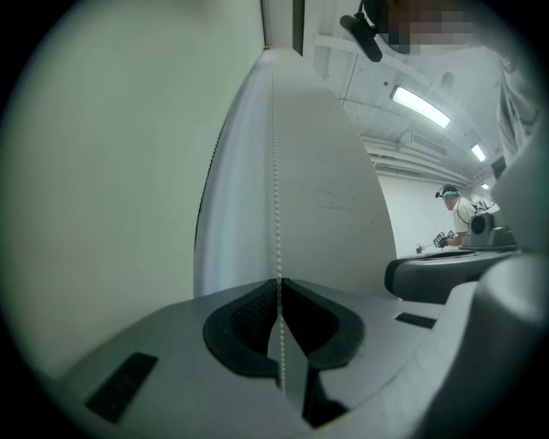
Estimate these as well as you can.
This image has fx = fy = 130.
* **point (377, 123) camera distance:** 1.32 m
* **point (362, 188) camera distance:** 0.14 m
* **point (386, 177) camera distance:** 1.84 m
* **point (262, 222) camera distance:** 0.15 m
